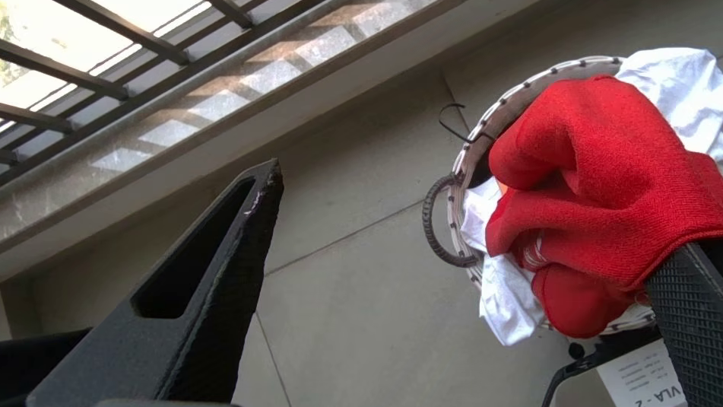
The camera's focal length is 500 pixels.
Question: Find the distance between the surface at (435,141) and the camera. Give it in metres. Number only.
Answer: 1.073

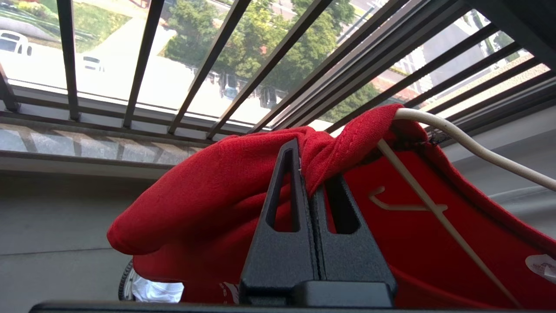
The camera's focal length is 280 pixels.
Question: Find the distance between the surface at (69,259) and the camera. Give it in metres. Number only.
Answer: 0.961

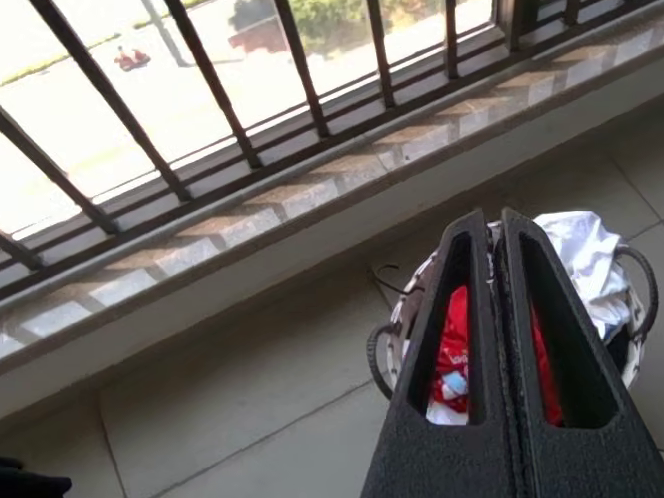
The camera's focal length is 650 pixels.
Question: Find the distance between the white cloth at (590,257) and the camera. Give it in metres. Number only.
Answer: 0.939

